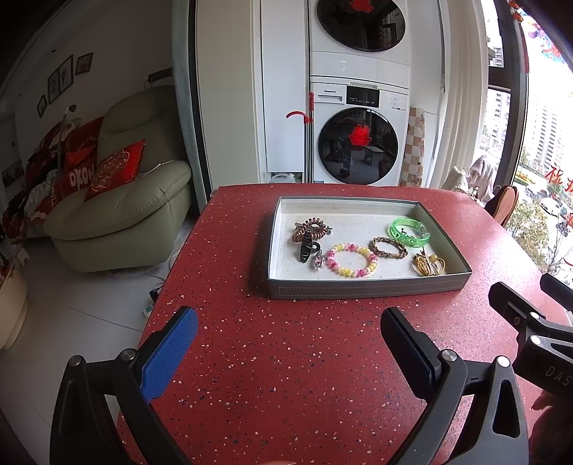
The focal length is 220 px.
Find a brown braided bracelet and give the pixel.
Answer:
(388, 247)

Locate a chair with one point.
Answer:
(505,204)

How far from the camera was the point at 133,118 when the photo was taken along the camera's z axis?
3.406 ft

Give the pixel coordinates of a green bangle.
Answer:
(408, 231)

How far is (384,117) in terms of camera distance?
3.420 feet

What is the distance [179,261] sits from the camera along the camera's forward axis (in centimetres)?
32.8

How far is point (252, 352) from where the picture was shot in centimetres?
21.2

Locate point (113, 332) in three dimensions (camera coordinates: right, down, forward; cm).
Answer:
(-83.9, 42.0, 74.7)

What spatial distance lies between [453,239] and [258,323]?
393 millimetres

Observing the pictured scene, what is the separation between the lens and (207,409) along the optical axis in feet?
0.52

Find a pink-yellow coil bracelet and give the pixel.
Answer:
(353, 260)

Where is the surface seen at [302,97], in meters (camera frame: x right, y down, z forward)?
(0.073, -0.823, 1.038)

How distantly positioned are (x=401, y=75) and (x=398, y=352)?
1.41 metres

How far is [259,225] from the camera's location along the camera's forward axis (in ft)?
1.32

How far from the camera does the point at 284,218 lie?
0.41 metres

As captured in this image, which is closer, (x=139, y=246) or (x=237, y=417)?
(x=237, y=417)

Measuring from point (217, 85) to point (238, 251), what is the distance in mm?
851

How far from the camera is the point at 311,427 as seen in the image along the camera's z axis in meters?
0.15

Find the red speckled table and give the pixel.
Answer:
[287,376]

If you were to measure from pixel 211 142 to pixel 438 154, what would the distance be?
1.30 m

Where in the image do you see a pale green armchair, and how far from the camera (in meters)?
[122, 200], 0.739 meters

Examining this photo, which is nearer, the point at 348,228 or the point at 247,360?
the point at 247,360

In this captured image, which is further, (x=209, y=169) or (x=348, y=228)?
(x=209, y=169)
